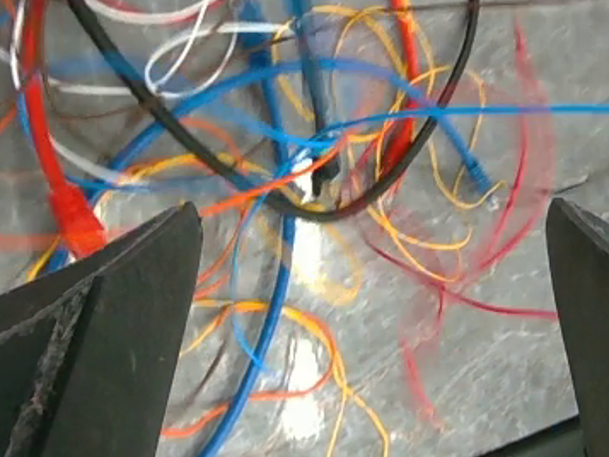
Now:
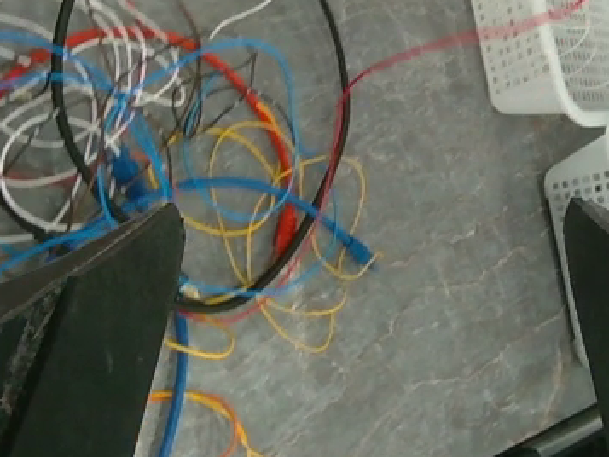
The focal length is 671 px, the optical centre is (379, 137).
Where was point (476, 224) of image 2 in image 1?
[590, 169]
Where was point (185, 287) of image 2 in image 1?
[300, 185]
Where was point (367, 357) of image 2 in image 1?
[465, 296]
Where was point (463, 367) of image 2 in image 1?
[551, 323]
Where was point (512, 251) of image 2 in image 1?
out of view
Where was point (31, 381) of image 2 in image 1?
on the gripper
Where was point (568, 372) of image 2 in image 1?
out of view
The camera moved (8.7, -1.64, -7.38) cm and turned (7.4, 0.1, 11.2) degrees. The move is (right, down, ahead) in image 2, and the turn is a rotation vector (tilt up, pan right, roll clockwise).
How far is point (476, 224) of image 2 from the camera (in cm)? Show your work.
Same point in image 1: (590, 169)
Lens distortion: small
Without the rotation = (590, 169) rotated by (-7.4, -0.1, -11.2) degrees = (602, 214)
Shift in x = 602 - 476 = 126 px
Pixels from centre = 602 - 379 = 223 px
Depth = (focal length * move right - pixels from centre * move ahead) / shift = (671 * 8.7 - 223 * (-7.38)) / 126 = (5837.7 - (-1645.74)) / 126 = 7483.44 / 126 = 59.4 cm
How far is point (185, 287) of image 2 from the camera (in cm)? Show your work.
Same point in image 1: (300, 185)
Lens distortion: small
Without the rotation = (300, 185) rotated by (-7.4, -0.1, -11.2) degrees = (317, 288)
Shift in x = 317 - 185 = 132 px
Pixels from centre = 317 - 379 = -62 px
Depth = (focal length * move right - pixels from centre * move ahead) / shift = (671 * 8.7 - (-62) * (-7.38)) / 132 = (5837.7 - 457.56) / 132 = 5380.14 / 132 = 40.8 cm
